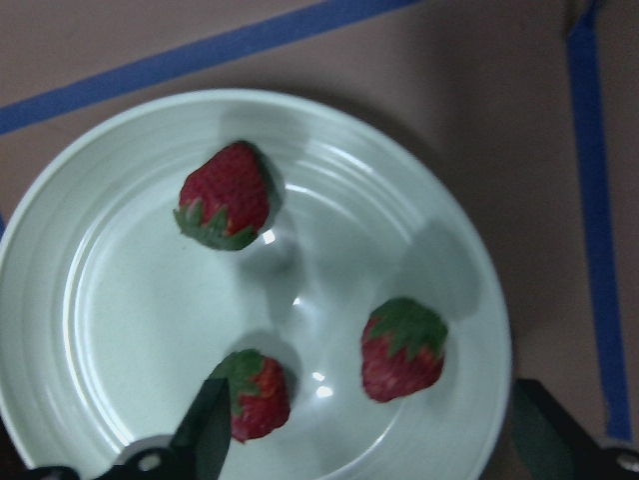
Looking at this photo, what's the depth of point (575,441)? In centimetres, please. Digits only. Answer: 10.5
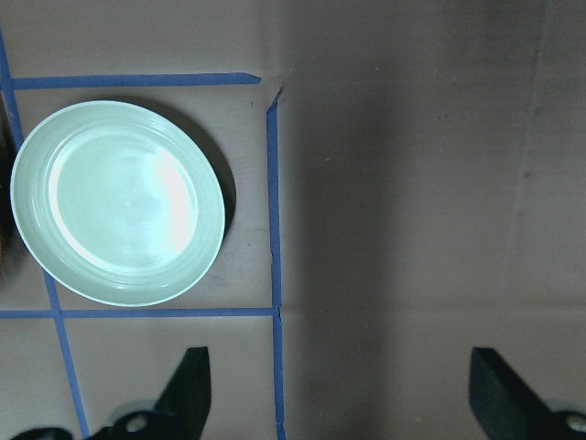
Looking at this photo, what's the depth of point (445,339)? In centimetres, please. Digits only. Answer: 47.7
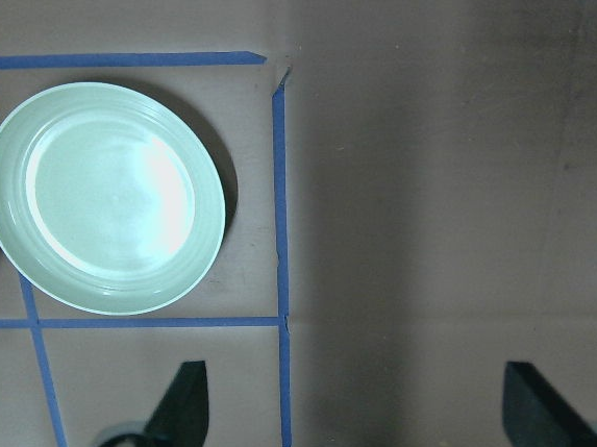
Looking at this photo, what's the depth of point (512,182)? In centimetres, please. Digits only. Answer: 41.5
